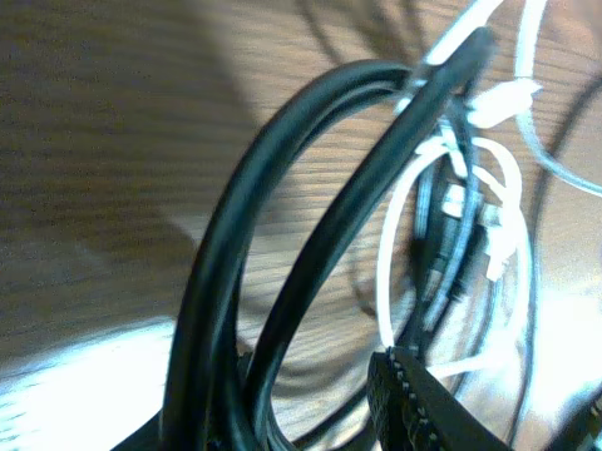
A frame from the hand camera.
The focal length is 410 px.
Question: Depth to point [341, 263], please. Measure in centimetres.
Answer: about 14.0 cm

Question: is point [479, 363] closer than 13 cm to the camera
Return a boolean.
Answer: false

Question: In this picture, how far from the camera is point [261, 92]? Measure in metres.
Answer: about 0.103 m

